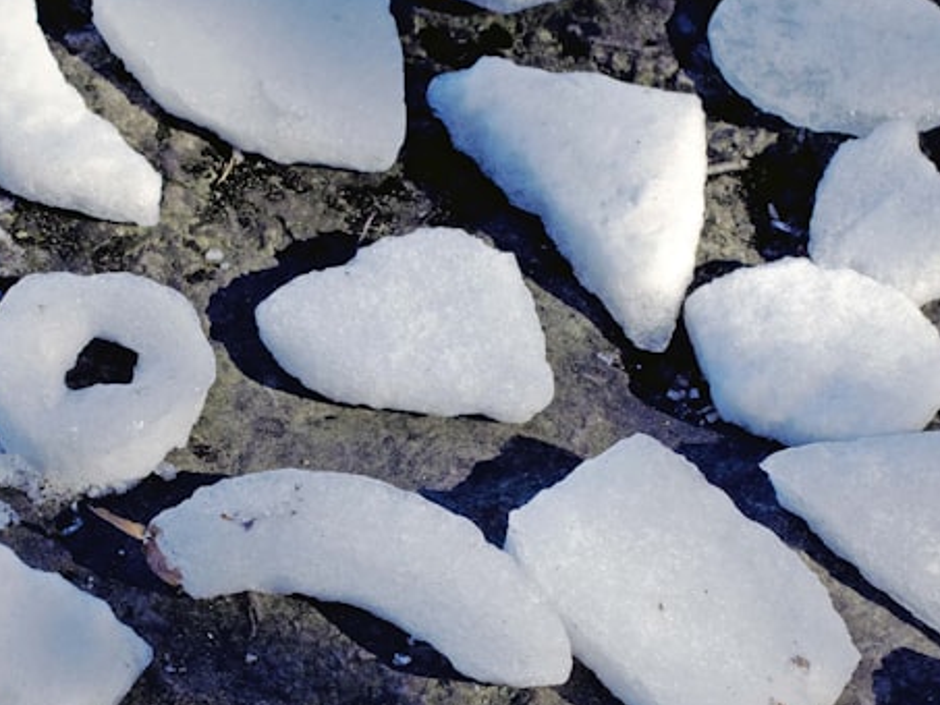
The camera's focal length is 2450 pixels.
How far away does the ice chunk at <368, 565> sit from the point where this was shot? In inches, please. Roughly is fine. Say it as you would aloud.
thirty-four inches
The ice chunk at <368, 565>: how long? In inches, please. Roughly is fine. Say it as you would aloud.
six inches
